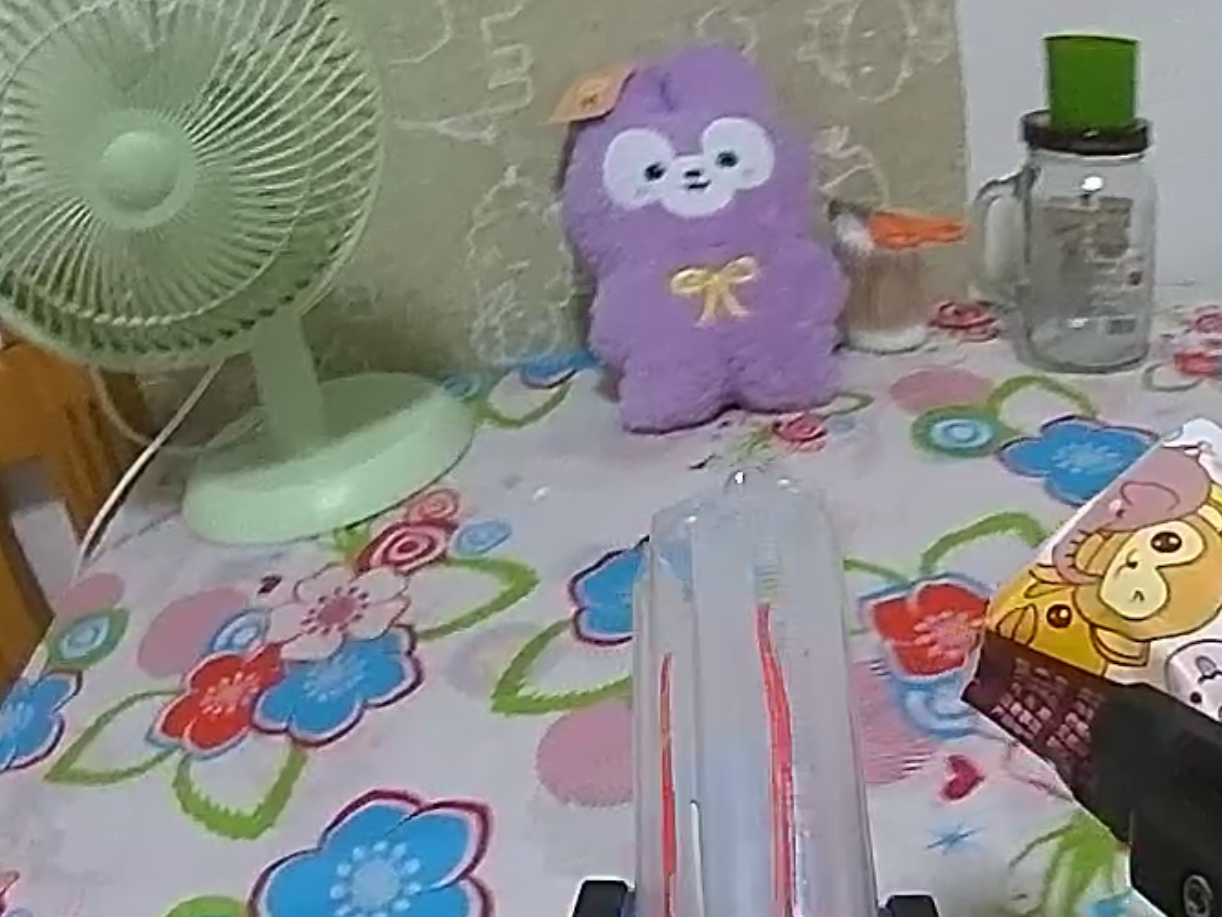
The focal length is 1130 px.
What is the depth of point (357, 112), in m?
0.427
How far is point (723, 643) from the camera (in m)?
0.123
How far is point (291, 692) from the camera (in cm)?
44.2
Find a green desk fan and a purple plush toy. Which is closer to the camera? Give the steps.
Green desk fan: pixel (160, 121), depth ≈ 38.3 cm
Purple plush toy: pixel (688, 194), depth ≈ 56.4 cm
Comparison: 38.3 < 56.4
Closer: green desk fan
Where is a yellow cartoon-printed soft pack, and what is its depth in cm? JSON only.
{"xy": [1195, 575], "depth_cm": 13.0}
